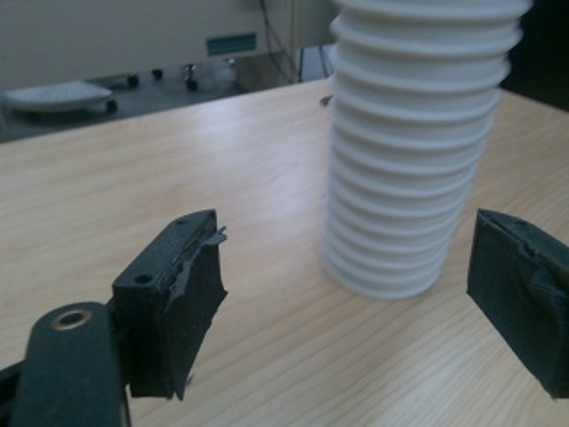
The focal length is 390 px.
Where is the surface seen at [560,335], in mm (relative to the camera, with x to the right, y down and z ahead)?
(50, 22, 66)

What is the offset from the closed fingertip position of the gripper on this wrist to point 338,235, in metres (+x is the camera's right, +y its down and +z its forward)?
(0.018, 0.006, 0.127)

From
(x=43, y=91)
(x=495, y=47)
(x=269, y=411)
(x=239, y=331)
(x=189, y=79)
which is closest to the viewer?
(x=495, y=47)

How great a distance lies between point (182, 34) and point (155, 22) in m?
0.098

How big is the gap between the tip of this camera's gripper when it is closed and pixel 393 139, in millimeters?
88

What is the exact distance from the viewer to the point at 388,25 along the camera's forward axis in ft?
0.512

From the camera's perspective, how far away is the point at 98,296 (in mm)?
253

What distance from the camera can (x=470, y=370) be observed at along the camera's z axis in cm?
21.0

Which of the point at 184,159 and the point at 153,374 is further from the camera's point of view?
the point at 184,159

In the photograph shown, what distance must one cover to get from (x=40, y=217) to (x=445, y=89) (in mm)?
310

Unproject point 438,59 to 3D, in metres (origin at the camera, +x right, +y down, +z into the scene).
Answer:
(0.064, -0.064, 0.157)

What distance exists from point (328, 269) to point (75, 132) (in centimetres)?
33.5

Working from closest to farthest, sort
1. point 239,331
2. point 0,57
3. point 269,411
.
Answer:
point 269,411, point 239,331, point 0,57

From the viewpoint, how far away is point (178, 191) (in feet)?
1.134

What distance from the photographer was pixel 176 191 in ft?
1.134

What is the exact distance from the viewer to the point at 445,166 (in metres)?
0.190

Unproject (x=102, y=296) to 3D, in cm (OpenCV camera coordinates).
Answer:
(-11.6, 5.3, 25.3)

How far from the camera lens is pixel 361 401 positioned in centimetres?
19.8

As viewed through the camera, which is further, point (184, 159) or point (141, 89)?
point (141, 89)

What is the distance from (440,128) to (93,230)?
0.850 ft

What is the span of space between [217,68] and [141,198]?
86.54 inches

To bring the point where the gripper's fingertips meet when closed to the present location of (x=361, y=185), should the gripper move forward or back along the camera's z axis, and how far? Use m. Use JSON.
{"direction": "forward", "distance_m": 0.091}

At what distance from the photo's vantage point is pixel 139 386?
0.246 feet

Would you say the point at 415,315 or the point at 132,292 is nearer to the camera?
the point at 132,292

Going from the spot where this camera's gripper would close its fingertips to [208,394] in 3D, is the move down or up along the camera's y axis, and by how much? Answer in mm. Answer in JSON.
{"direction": "down", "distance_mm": 87}

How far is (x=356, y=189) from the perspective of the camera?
210 millimetres

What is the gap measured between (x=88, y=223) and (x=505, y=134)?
0.449m
